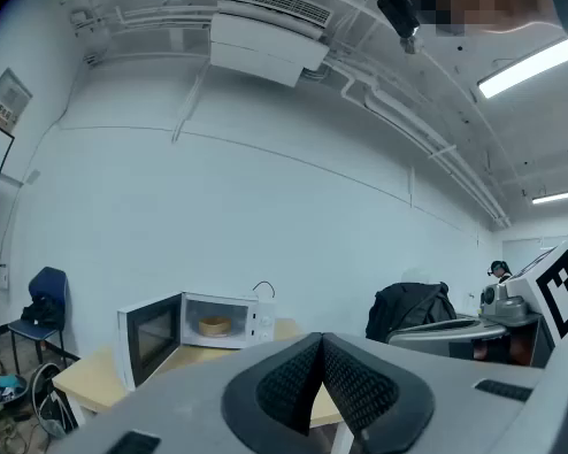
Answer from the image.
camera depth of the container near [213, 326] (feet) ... 2
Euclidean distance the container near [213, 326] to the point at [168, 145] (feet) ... 5
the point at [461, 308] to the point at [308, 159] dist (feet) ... 11
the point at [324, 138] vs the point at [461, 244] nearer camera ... point at [324, 138]
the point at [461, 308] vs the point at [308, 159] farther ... point at [461, 308]
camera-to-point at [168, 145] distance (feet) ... 4
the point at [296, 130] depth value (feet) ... 5
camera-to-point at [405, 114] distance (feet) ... 4
